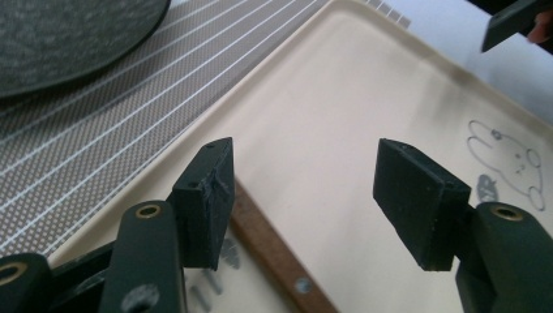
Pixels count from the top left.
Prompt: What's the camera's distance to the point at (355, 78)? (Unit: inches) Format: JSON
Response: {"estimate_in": 9}

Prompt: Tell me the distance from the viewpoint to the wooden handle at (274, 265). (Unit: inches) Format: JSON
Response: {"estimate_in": 5}

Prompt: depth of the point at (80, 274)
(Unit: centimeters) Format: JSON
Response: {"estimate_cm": 6}

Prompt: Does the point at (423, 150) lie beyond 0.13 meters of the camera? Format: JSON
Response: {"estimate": true}

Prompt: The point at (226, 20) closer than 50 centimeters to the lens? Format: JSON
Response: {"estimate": true}

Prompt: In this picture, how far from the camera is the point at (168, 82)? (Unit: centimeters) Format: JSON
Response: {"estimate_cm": 17}

